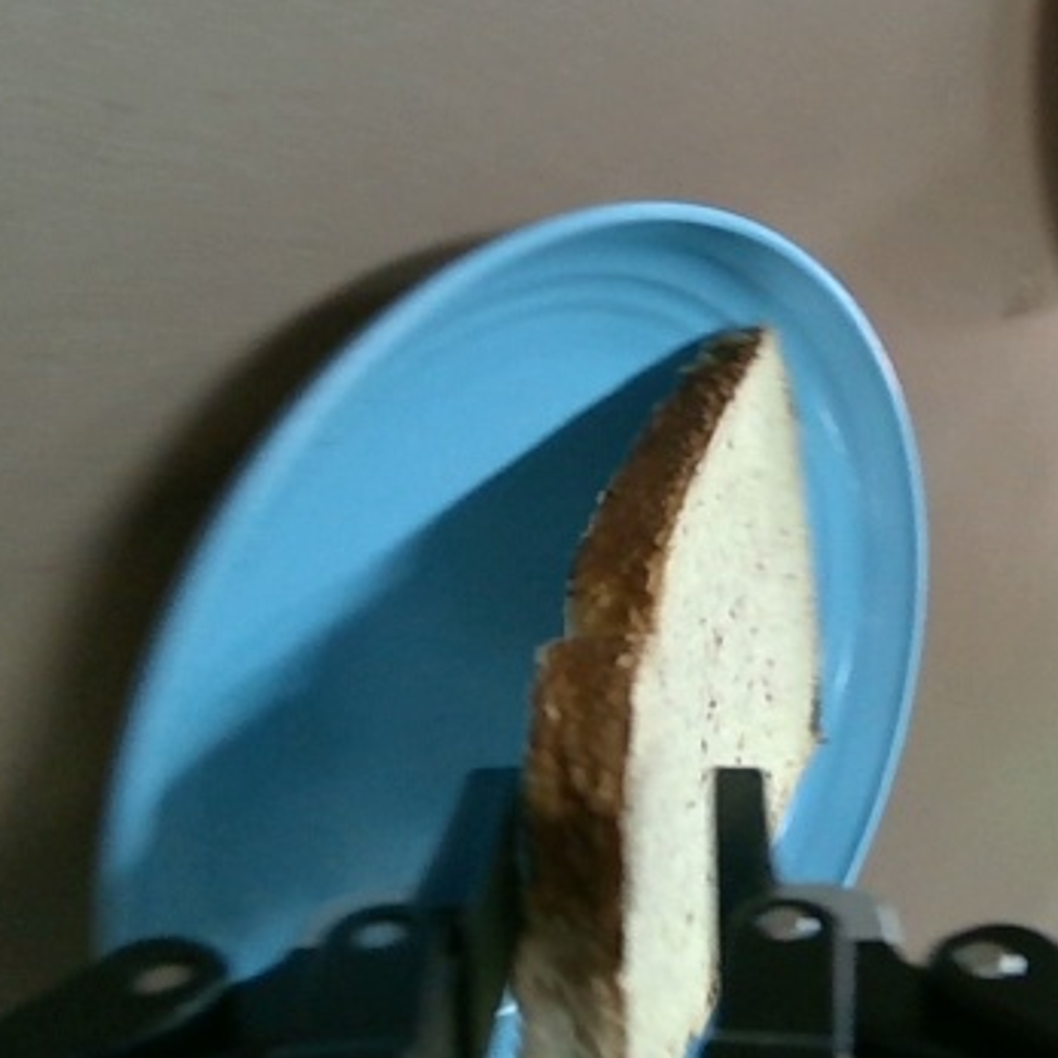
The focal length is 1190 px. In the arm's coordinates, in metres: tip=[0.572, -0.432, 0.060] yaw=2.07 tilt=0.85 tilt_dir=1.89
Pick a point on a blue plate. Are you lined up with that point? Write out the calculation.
Blue plate: pixel (413, 562)
Going straight down, the gripper lands at: (621, 838)
Gap right in the image ≈ 0.008 m (measured in the arm's xy plane; from this camera angle, the point appears left of the landing spot)
Gap up in the image ≈ 0.024 m
Image right, in the arm's axes = (cos(yaw), sin(yaw)) = (cos(2.07), sin(2.07)) = (-0.479, 0.878)
Image up, in the arm's axes = (-sin(yaw), cos(yaw)) = (-0.878, -0.479)
Move = gap right × image right + gap up × image up = 0.008 × (-0.479, 0.878) + 0.024 × (-0.878, -0.479) = (-0.025, -0.004) m
Goal = tip + move = (0.572, -0.432) + (-0.025, -0.004) = (0.547, -0.436) m
Length of the move = √((-0.025)² + (-0.004)²) = 0.025 m
Lined up (within 0.02 m)? 0.025 ≥ 0.02, so no
